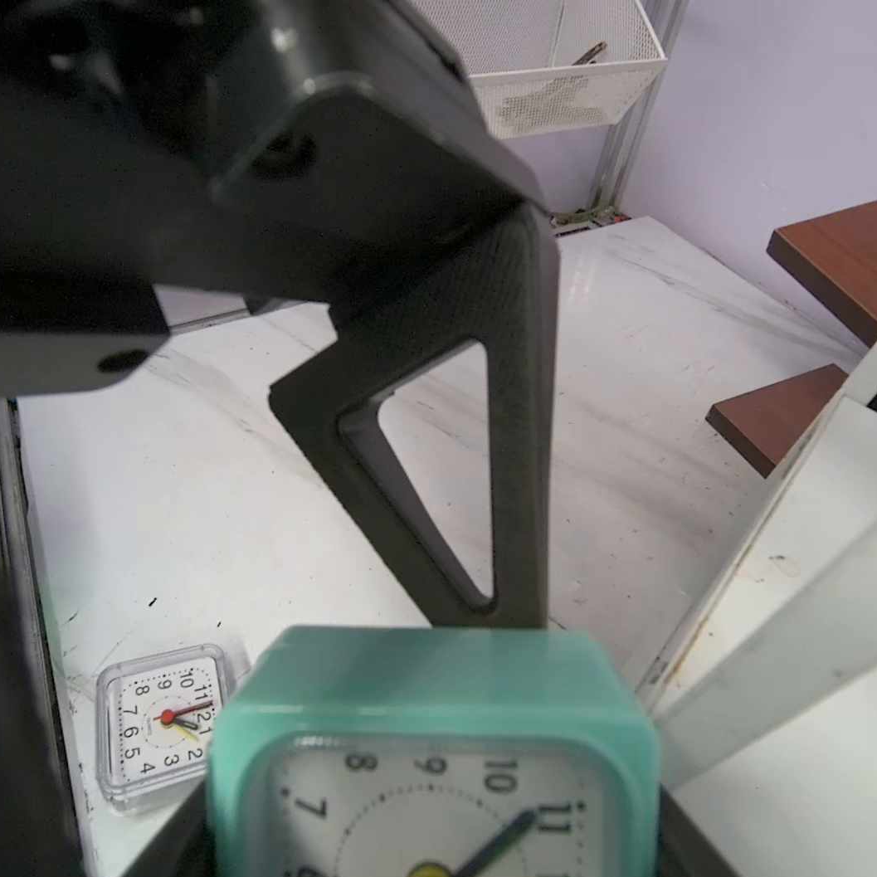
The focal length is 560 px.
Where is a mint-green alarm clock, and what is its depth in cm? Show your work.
Position in the image: (431, 769)
Opposite edges: (211, 811), (655, 811)
Apparent size = 655 − 211 = 444 px
True size ≈ 5.8 cm
Depth = focal length × true size / apparent size = 560 × 5.8 / 444 = 7.3 cm
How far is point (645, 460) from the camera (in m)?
0.441
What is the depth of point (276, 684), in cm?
7.7
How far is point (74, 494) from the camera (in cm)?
37.8
